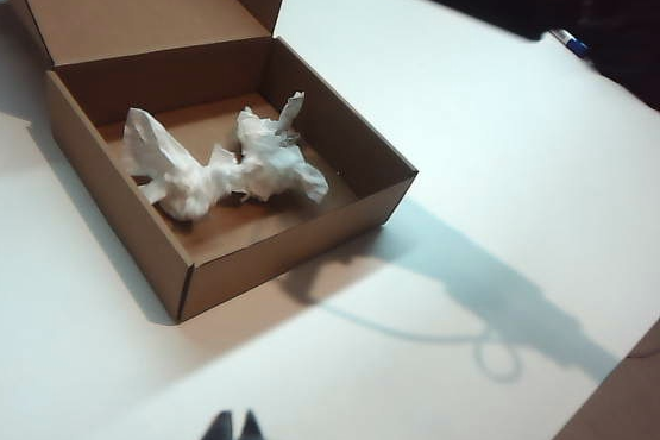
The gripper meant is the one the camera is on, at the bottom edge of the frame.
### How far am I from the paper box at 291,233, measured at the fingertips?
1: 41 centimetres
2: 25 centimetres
2: 25 centimetres

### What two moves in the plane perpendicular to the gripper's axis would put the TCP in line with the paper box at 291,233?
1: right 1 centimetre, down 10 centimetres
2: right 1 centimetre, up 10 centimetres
1: right 1 centimetre, down 10 centimetres

